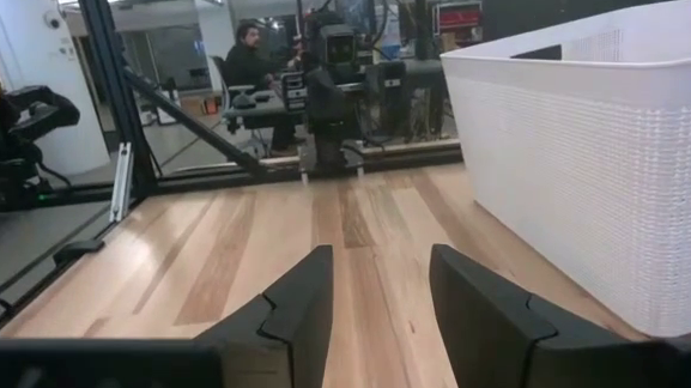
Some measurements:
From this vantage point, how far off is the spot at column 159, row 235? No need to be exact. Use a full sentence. The spot at column 159, row 235 has a depth from the camera of 58 centimeters.
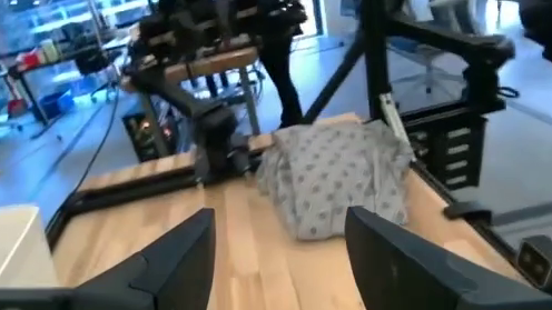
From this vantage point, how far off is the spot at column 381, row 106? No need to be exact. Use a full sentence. The spot at column 381, row 106 has a depth from the camera of 79 centimeters.
